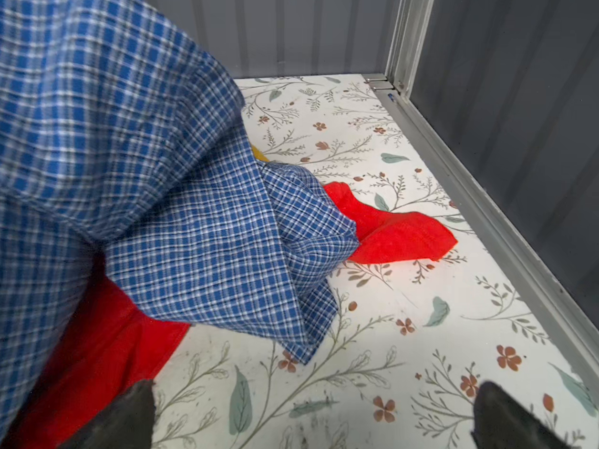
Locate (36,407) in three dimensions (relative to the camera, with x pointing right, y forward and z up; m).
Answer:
(-0.133, 0.173, -0.087)

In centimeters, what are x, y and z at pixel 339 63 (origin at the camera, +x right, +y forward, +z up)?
(6.8, 52.7, 25.4)

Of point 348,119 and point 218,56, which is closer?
point 348,119

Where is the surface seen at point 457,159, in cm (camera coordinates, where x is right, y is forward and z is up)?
(22.0, 43.5, 8.6)

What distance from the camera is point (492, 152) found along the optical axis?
0.371m

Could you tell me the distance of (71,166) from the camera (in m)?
0.118

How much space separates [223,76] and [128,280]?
0.112 meters

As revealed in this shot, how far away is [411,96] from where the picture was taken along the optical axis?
0.538 meters

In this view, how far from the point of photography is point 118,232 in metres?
0.165

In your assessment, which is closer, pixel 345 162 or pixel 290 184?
pixel 290 184

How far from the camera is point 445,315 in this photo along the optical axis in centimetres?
23.0

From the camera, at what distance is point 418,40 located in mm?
489

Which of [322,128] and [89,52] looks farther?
[322,128]

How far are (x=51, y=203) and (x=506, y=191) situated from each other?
16.00 inches

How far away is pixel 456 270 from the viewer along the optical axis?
0.841 feet

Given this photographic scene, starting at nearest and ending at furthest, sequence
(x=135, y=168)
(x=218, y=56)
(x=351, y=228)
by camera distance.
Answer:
(x=135, y=168), (x=351, y=228), (x=218, y=56)

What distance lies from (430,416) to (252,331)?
0.377 feet

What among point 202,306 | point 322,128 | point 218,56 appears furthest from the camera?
point 218,56

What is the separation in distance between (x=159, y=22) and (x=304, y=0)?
40.5 centimetres

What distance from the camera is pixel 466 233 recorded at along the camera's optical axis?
0.926 ft

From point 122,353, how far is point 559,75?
399mm

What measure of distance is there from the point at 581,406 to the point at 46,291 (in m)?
0.292

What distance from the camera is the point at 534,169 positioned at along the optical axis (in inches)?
12.43
